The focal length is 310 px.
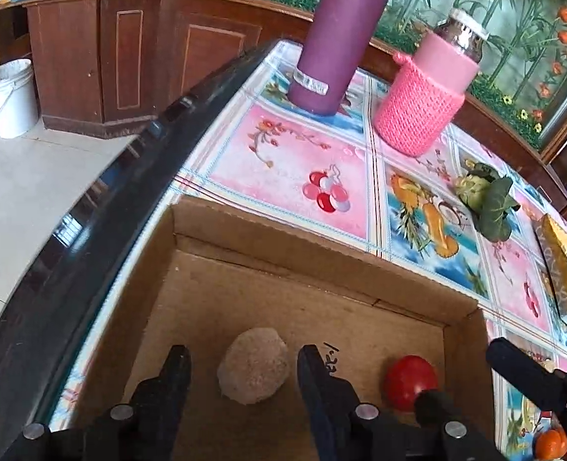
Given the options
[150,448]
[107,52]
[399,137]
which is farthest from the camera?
[107,52]

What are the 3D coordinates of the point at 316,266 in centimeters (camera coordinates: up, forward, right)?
(-2.0, 16.8, 1.8)

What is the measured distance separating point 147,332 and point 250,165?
150 mm

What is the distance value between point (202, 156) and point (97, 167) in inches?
47.03

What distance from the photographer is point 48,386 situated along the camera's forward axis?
0.324 feet

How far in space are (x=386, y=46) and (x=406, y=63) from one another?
35.12 inches

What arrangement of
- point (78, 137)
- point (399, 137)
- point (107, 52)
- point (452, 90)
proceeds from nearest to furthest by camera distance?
point (452, 90) < point (399, 137) < point (107, 52) < point (78, 137)

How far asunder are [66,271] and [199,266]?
79 millimetres

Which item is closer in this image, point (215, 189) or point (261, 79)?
point (215, 189)

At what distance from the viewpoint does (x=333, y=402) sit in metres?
0.079

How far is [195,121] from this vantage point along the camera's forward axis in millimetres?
242

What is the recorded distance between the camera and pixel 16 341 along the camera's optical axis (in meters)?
0.106

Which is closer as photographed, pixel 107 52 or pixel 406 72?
pixel 406 72

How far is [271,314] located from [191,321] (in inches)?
1.69

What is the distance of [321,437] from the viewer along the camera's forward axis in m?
0.072

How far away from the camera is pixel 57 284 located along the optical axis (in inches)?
5.22

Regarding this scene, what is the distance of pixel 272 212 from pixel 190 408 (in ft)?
0.449

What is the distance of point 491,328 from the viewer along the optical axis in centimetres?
21.8

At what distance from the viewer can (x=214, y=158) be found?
22.3 centimetres

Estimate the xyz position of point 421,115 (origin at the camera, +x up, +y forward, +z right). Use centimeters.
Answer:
(12.9, 29.6, 15.2)

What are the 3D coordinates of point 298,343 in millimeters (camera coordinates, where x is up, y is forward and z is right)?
(-59, 154, 9)

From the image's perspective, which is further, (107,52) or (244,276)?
(107,52)

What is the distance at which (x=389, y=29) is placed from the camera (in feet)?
3.141
